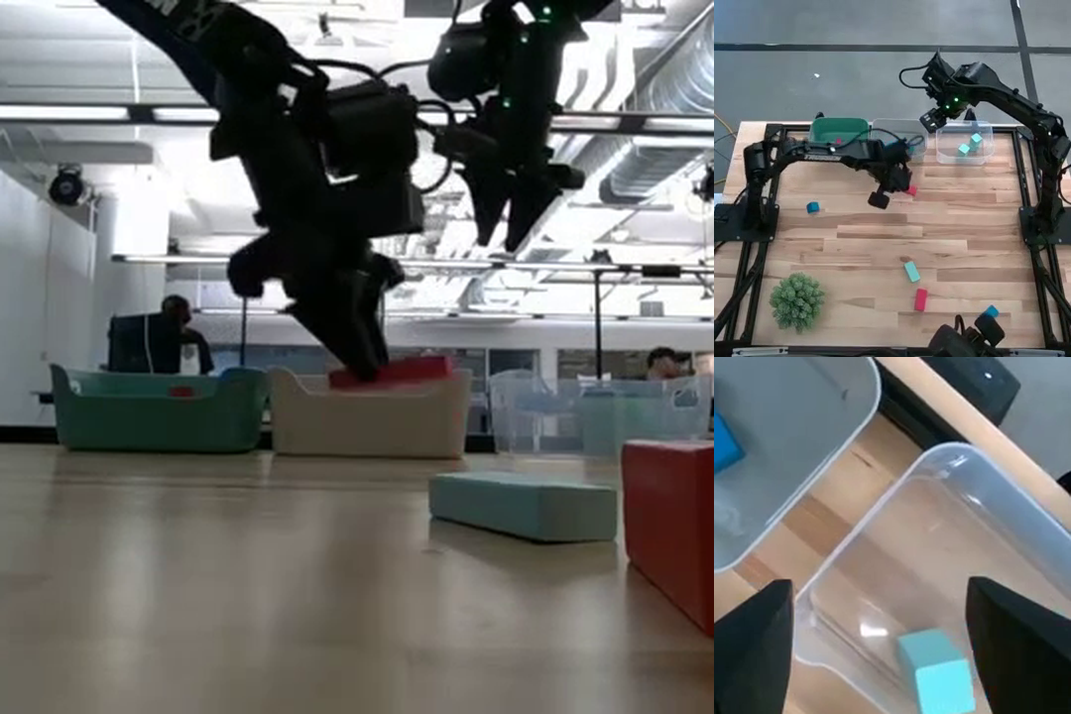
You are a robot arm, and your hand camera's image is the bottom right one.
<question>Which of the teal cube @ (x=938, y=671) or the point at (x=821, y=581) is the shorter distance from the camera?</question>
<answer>Looks like the teal cube @ (x=938, y=671).</answer>
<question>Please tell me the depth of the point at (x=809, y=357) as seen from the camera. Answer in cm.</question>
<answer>Its depth is about 29.4 cm.</answer>
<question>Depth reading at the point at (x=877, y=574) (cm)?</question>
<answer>Depth: 33.0 cm.</answer>
